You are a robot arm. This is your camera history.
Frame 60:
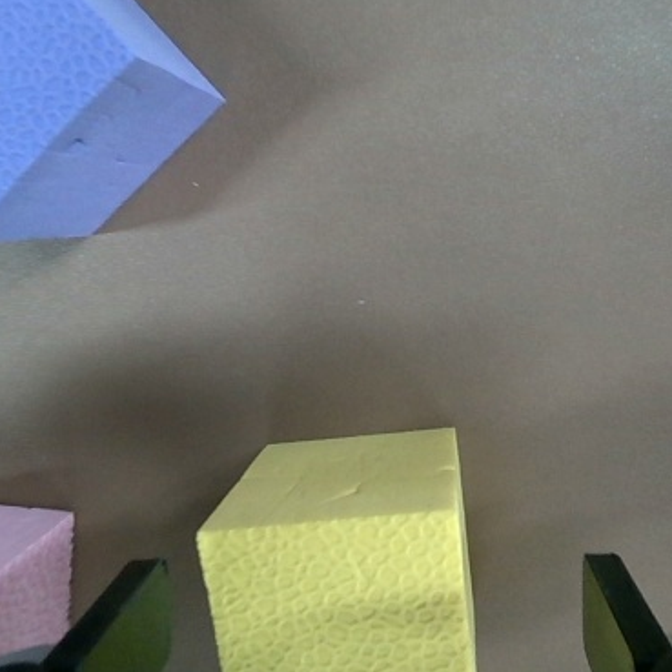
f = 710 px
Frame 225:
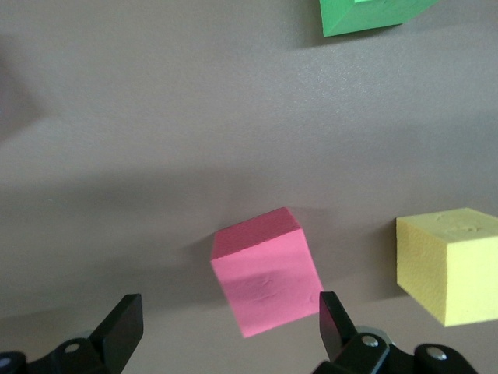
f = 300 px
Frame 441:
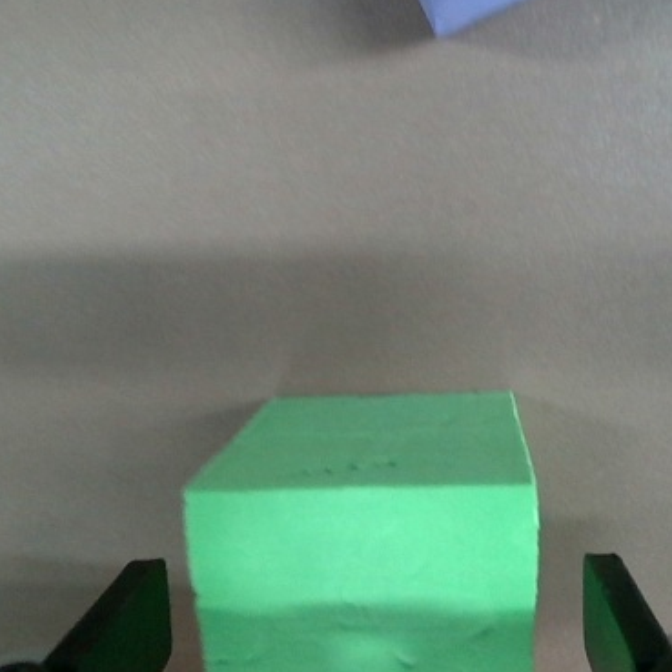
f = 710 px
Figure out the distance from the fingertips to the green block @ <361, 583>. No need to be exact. 5 centimetres.
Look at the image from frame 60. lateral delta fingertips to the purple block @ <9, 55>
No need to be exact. 8 centimetres left.
